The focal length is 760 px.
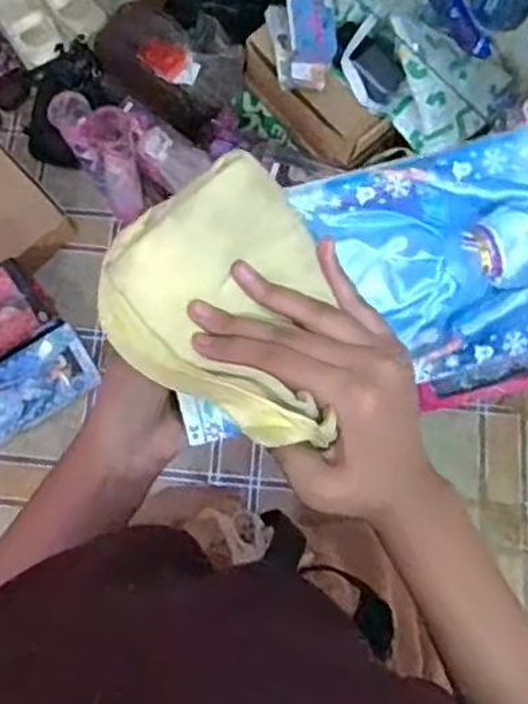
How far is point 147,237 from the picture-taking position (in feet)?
1.213

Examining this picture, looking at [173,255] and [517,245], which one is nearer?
[173,255]

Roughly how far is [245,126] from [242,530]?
1.106m

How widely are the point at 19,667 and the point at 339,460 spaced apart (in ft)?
0.557

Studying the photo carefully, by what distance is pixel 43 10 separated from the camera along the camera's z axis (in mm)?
1519

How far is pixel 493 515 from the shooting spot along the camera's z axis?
4.591 feet

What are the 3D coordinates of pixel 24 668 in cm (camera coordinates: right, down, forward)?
(-10.7, 13.8, 35.5)

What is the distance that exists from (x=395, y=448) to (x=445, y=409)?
3.382 feet

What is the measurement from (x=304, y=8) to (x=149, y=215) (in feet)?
3.015

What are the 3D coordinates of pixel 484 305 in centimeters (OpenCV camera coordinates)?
(13.0, -3.0, 45.8)

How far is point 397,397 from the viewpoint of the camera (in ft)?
1.247

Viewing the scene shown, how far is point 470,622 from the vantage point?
401mm

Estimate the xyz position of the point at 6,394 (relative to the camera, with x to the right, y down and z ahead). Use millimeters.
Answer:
(-471, 71, 1380)

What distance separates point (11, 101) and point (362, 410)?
1.395 meters

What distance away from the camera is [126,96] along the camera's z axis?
1336mm

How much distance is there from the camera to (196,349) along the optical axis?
382 mm

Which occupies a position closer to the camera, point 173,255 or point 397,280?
point 173,255

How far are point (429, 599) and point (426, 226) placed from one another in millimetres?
197

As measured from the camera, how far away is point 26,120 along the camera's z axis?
1.478 metres

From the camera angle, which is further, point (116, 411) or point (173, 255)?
point (116, 411)

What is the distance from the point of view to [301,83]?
1203mm
